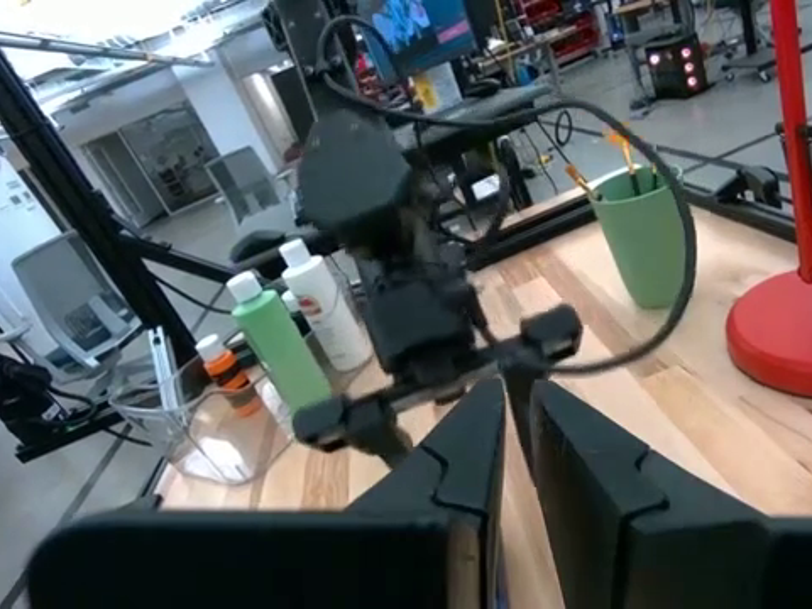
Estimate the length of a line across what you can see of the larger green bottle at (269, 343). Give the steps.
Actual size ~ 4.8 cm
Edge pixels: (255, 352), (296, 328)
Size in pixels = sqrt((296 - 255)**2 + (352 - 328)**2) = 48 px
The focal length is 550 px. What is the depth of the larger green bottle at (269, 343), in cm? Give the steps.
Depth = focal length * actual size / size in pixels = 550 * 4.8 / 48 = 55.0 cm
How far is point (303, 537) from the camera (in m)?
0.035
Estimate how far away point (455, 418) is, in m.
0.086
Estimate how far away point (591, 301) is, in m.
0.605
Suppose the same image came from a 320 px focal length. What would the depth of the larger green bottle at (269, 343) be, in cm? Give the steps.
Depth = focal length * actual size / size in pixels = 320 * 4.8 / 48 = 32.0 cm
